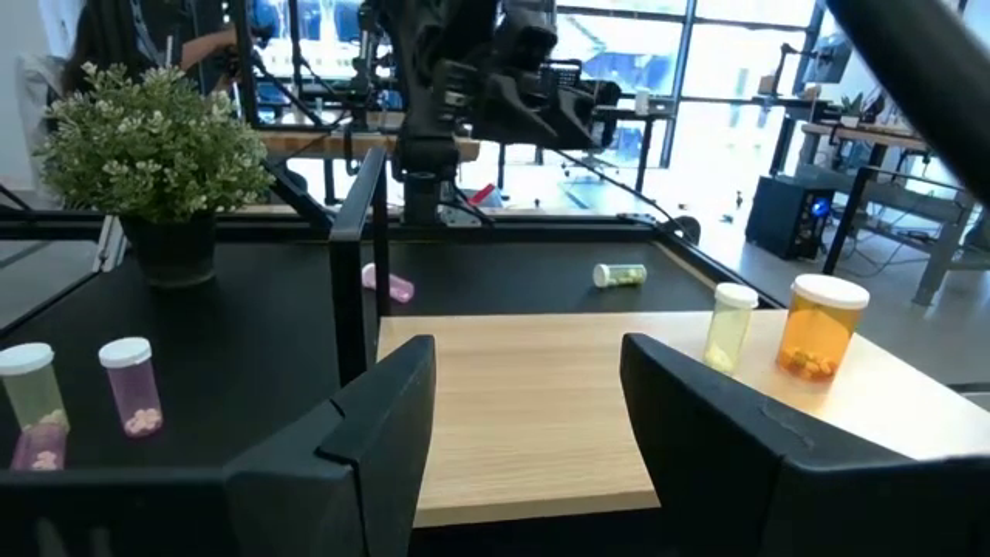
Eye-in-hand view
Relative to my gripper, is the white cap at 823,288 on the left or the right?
Right

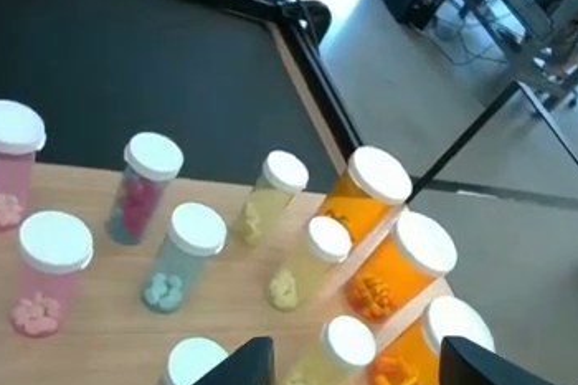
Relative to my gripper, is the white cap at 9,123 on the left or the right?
Left

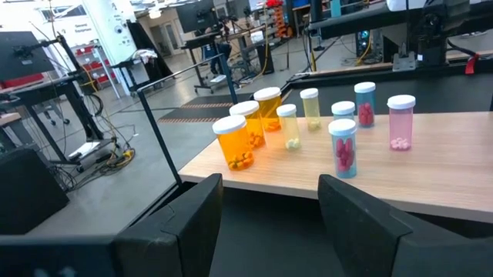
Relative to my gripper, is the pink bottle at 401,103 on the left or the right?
Right

